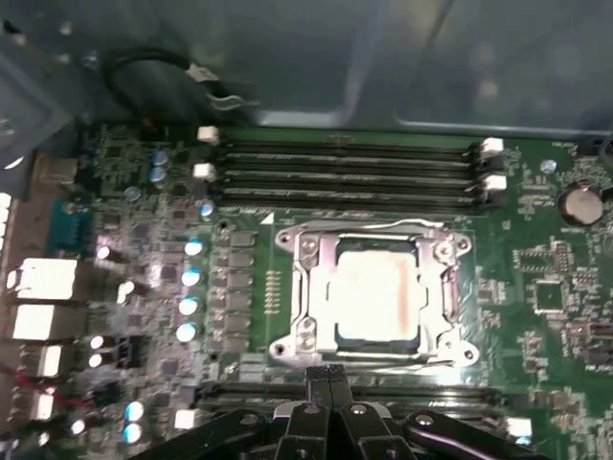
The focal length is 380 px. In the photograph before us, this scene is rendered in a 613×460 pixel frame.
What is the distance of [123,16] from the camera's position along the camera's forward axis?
0.139 meters

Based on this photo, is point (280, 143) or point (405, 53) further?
point (280, 143)

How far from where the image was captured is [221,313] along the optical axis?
0.620ft

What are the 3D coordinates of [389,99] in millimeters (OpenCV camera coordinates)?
(41, -66, 186)

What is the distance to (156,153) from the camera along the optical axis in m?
0.198

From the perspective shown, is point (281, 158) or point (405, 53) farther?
point (281, 158)

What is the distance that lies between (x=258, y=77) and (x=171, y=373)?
0.146 m

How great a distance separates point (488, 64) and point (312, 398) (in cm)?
15.1

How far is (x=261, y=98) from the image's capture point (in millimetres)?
191

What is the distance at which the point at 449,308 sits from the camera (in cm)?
18.8

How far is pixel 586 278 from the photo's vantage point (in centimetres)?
19.9

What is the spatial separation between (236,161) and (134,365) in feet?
0.370

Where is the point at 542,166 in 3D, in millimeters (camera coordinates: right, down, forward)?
(134, -38, 212)

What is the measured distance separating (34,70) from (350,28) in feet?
0.378

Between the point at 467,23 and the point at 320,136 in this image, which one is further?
the point at 320,136

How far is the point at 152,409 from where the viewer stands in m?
0.179

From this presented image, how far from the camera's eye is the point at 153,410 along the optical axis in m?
0.179

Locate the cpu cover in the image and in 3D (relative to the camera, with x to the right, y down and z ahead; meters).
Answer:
(326, 278), at (0.011, 0.022, 0.189)
